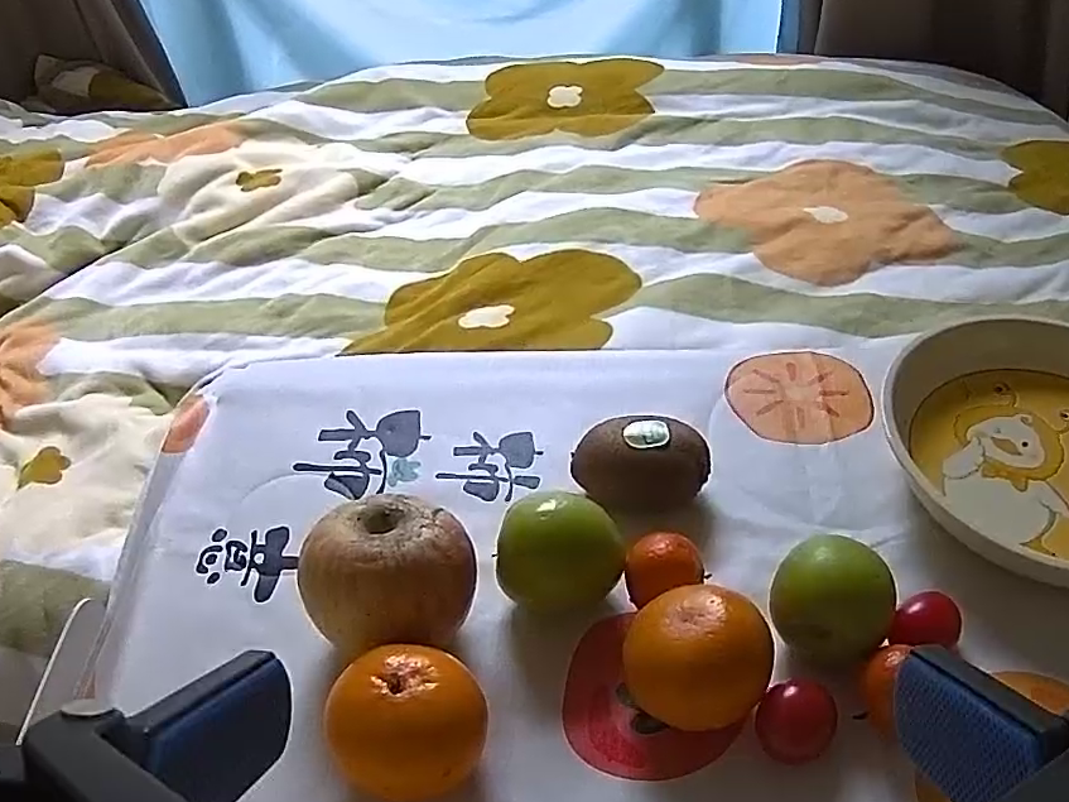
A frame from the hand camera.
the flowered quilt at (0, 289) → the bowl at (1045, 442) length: 111.7 centimetres
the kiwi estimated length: 6.5 centimetres
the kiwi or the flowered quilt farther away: the flowered quilt
